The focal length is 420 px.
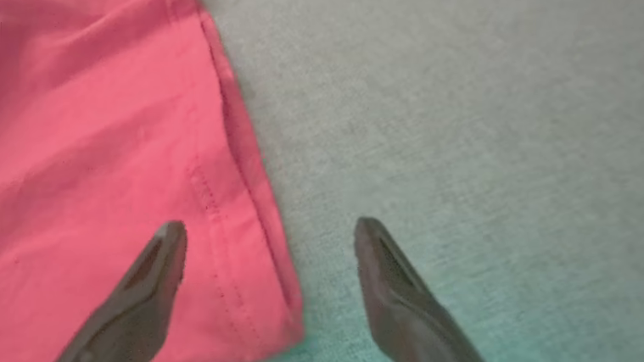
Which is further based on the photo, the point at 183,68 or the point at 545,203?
the point at 183,68

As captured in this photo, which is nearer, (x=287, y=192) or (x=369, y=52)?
(x=287, y=192)

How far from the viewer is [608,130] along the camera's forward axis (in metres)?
0.162

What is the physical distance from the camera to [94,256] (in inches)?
5.18

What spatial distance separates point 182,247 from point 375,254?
45 mm

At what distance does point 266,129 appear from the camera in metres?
0.175

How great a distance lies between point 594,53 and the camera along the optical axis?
0.622 feet

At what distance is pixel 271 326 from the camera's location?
0.116 metres

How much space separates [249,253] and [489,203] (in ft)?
0.264

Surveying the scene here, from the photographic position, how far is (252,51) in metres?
0.216

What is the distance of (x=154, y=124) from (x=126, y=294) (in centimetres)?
10.5

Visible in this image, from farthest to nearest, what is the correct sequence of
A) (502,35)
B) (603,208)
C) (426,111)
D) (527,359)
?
(502,35), (426,111), (603,208), (527,359)

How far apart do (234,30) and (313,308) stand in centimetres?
17.0

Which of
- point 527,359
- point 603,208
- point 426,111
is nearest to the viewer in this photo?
point 527,359

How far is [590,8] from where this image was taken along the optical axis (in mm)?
214

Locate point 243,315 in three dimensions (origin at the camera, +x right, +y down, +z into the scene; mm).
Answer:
(-23, 39, 118)

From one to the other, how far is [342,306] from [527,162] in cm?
8.3

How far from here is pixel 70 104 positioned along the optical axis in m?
0.183

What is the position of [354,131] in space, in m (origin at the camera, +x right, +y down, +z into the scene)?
(0.012, -0.019, 0.170)

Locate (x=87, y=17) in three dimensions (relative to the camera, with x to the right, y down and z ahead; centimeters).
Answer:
(-13.0, -9.2, 22.1)

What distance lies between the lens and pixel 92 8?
0.742 ft

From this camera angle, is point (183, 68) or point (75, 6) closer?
point (183, 68)

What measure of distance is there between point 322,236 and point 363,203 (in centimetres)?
2.0
